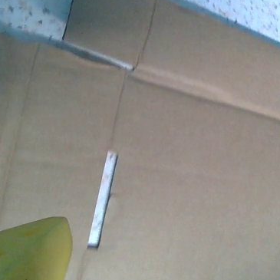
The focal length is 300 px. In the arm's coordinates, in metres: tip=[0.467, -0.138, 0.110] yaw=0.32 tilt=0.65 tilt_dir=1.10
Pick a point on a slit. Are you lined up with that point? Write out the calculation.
Slit: at (103, 199)
Where the gripper would land if it went straight down: (101, 178)
Error right in the picture ≈ 0.001 m
Error up in the picture ≈ -0.013 m
Picture right, in the arm's axes = (cos(yaw), sin(yaw)) = (cos(0.32), sin(0.32)) = (0.949, 0.315)
Picture up, in the arm's axes = (-sin(yaw), cos(yaw)) = (-0.315, 0.949)
Move = error right × picture right + error up × picture up = 0.001 × (0.949, 0.315) + (-0.013) × (-0.315, 0.949) = (0.005, -0.012) m
New position = tip + move = (0.467, -0.138) + (0.005, -0.012) = (0.472, -0.150) m
Distance to move = √(0.005² + (-0.012)²) = 0.013 m
Lined up (within 0.02 m)? 0.013 < 0.02, so yes
